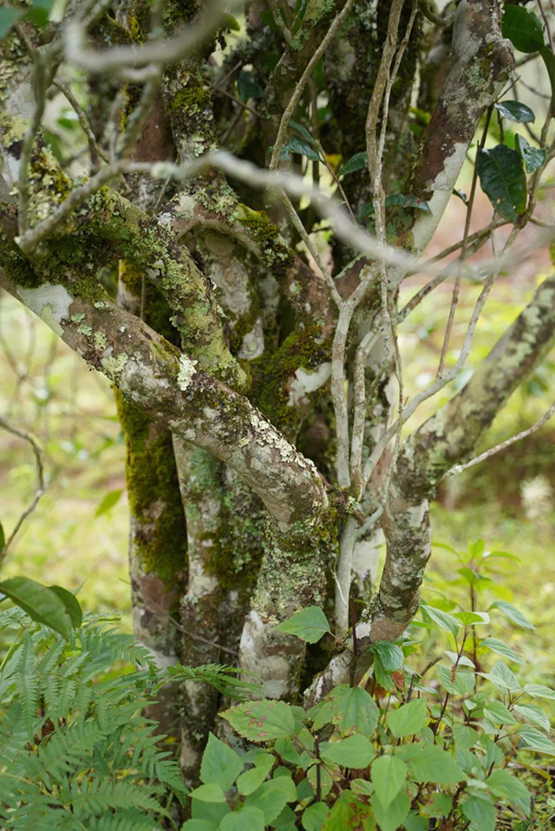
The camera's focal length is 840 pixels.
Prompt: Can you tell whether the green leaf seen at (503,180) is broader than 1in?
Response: Yes.

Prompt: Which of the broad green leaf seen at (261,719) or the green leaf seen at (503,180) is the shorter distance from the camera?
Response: The broad green leaf.

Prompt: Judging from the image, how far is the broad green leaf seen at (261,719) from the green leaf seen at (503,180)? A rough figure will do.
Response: 61cm.

